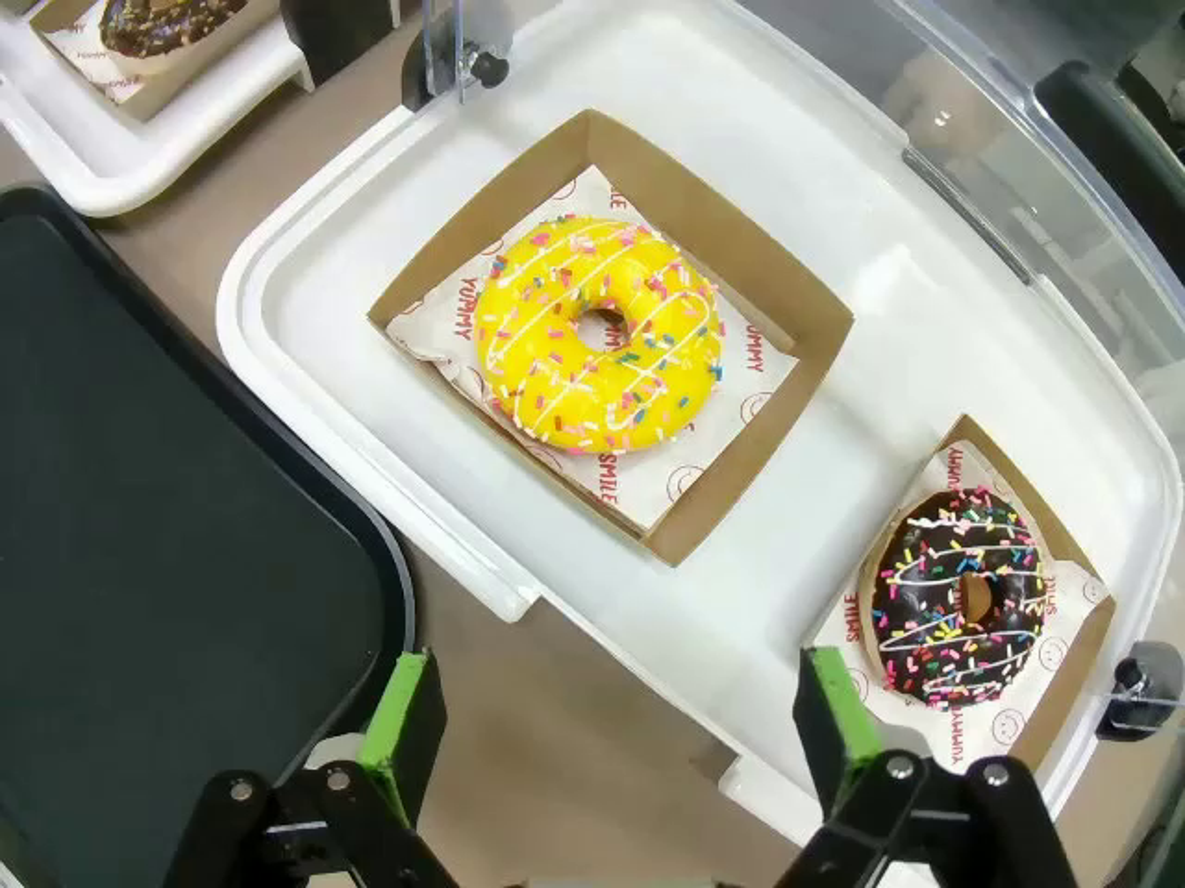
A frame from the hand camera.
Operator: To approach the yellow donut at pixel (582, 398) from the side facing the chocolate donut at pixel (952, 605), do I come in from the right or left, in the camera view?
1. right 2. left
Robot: 1
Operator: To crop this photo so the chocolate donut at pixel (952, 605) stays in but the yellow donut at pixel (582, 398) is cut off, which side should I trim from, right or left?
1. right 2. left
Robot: 2
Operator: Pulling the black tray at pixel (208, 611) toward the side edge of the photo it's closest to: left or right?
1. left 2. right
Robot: 1
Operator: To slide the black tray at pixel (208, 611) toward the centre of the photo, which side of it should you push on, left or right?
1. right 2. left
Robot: 2
